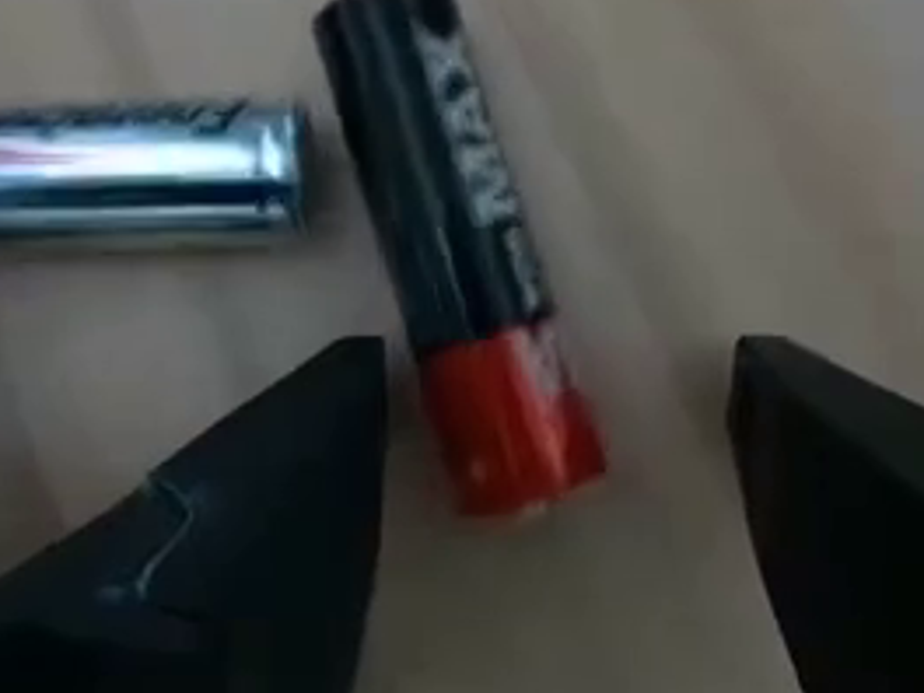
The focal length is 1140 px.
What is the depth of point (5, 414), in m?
0.111
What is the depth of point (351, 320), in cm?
11.1
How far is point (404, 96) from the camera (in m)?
0.103
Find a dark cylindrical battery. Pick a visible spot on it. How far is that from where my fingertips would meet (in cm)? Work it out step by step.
Where the fingertips would meet: at (559, 384), depth ≈ 10.9 cm
Dark cylindrical battery: at (512, 418), depth ≈ 10.0 cm
Ahead = object depth − fingertip depth = 10.0 − 10.9 = -0.9 cm
Right of the fingertips ≈ -0.5 cm
Down from the fingertips ≈ 0.1 cm
Straight-line distance = √(ahead² + right² + down²) = √((-0.9)² + (-0.5)² + 0.1²) = 1.0 cm
